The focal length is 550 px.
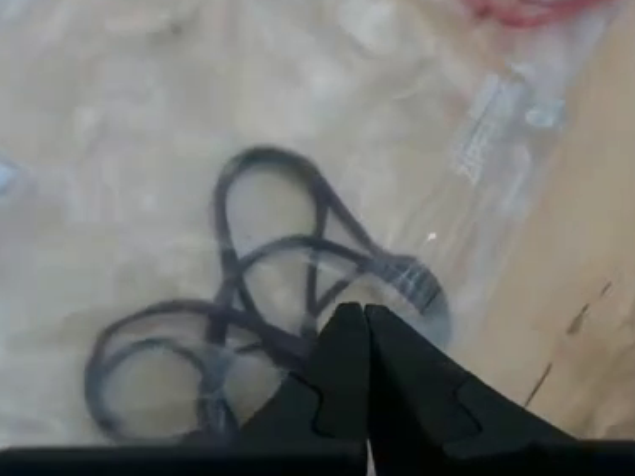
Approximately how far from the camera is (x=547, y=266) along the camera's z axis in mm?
165

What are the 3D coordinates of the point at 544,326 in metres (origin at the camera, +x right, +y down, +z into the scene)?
(0.066, 0.026, 0.160)

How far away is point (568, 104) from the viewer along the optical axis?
18.1 cm

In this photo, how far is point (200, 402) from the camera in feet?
0.428

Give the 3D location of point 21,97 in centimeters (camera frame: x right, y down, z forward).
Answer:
(-7.3, -3.5, 13.4)

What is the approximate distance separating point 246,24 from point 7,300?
9.6cm

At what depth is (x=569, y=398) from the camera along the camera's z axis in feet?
0.515

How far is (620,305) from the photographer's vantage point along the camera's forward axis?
0.555 ft

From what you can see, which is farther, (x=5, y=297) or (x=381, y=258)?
(x=381, y=258)

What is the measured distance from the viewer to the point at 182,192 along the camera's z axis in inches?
5.52

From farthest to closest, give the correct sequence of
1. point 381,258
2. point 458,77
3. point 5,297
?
1. point 458,77
2. point 381,258
3. point 5,297

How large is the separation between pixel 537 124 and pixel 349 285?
84 millimetres

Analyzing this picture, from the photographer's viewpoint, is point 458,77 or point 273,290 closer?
point 273,290

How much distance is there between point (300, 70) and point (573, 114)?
0.093m

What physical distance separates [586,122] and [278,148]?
0.106m

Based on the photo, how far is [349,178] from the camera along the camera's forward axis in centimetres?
15.4

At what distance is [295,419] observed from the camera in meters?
0.061

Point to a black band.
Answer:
[402, 276]
